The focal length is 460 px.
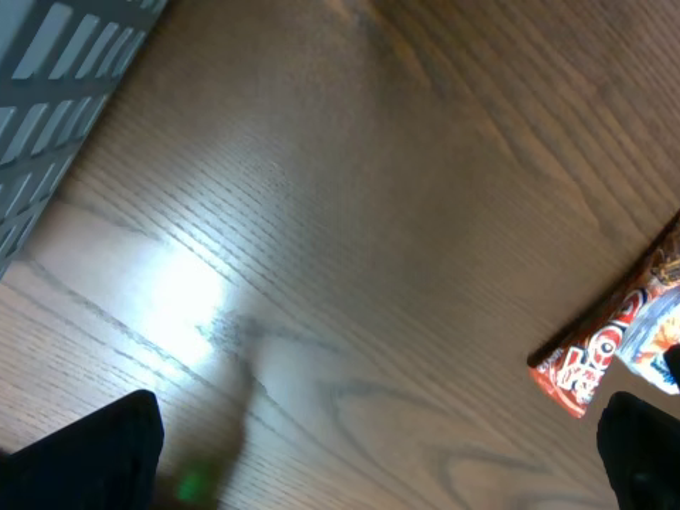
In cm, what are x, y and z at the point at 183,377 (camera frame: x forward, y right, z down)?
(34.1, -11.2, 8.8)

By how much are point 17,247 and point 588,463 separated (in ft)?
1.524

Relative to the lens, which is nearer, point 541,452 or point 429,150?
point 429,150

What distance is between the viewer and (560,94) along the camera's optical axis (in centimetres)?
29.3

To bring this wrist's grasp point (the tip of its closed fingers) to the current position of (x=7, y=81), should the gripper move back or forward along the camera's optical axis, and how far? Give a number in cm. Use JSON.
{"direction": "forward", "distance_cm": 6.1}

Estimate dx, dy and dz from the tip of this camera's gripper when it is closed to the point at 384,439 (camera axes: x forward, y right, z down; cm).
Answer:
(27.2, 2.9, 11.5)

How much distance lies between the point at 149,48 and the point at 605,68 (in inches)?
11.27

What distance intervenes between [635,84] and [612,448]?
29.6cm

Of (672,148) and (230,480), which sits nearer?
(672,148)

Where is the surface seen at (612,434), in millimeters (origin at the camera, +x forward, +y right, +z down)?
(86, 54, 35)

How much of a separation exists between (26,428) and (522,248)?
380 mm

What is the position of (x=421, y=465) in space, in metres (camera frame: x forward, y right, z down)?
(0.378, 0.069, 0.175)

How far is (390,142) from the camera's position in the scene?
29.7 centimetres

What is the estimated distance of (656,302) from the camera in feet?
1.018

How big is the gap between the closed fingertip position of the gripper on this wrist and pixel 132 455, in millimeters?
47

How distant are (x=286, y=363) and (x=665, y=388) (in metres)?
0.289

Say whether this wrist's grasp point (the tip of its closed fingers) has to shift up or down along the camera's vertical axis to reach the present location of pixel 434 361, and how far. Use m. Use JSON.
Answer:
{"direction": "down", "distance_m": 0.048}

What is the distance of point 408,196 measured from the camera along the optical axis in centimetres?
30.8

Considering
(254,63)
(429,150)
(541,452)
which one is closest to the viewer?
(254,63)

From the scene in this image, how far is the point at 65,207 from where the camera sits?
30.0 cm

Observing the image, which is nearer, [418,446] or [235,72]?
[235,72]

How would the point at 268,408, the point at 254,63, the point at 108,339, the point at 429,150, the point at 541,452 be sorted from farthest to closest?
1. the point at 541,452
2. the point at 268,408
3. the point at 108,339
4. the point at 429,150
5. the point at 254,63

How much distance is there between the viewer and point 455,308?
1.099 ft

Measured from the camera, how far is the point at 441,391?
1.169 feet

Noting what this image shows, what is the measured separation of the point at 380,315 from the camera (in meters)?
0.334

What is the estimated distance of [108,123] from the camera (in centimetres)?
28.6
